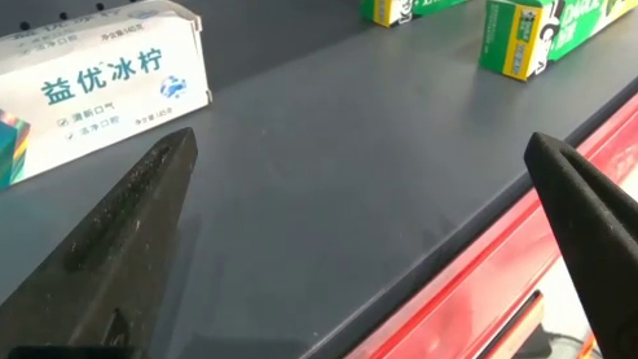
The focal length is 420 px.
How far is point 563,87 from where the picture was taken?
274 millimetres

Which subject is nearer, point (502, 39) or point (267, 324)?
point (267, 324)

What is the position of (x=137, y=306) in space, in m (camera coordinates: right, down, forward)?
(-0.037, 0.026, 0.089)

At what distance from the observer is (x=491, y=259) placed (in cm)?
20.0

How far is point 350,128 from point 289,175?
49mm

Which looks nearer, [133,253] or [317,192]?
[133,253]

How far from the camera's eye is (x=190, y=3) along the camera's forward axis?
0.351 metres

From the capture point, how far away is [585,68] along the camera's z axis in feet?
0.957

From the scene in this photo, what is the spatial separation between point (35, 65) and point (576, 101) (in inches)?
11.70

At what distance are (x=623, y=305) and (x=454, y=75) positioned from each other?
0.222 metres

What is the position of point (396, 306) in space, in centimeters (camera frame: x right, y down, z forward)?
(3.3, 5.3, 18.0)

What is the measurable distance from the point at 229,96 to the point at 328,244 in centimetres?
12.1

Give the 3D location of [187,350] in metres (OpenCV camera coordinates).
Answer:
(-0.049, 0.064, 0.161)

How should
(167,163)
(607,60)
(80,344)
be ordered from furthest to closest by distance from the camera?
1. (607,60)
2. (167,163)
3. (80,344)

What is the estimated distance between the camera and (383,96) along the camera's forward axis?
0.868ft

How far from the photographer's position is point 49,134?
0.208 m

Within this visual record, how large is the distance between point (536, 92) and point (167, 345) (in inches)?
9.99

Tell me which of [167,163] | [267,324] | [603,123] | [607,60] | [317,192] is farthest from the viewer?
[607,60]

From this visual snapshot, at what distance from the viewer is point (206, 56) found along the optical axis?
0.294 meters

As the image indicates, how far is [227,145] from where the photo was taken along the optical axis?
0.765 ft

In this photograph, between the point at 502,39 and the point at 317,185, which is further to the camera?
the point at 502,39

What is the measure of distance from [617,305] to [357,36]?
269mm

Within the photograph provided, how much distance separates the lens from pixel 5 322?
69 mm
